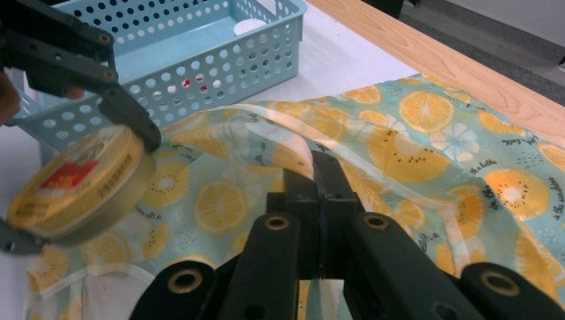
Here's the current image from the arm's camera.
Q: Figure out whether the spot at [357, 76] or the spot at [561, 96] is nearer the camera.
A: The spot at [357, 76]
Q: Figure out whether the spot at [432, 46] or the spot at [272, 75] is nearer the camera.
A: The spot at [272, 75]
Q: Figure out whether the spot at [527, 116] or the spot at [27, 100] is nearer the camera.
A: The spot at [27, 100]
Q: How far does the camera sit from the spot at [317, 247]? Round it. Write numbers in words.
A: Eight centimetres
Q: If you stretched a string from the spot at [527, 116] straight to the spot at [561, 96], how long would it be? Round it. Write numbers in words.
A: One hundred twenty-one centimetres
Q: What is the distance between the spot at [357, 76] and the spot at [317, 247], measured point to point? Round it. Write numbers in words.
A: Thirty-one centimetres
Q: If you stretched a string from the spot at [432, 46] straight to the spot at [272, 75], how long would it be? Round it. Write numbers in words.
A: Twenty-five centimetres
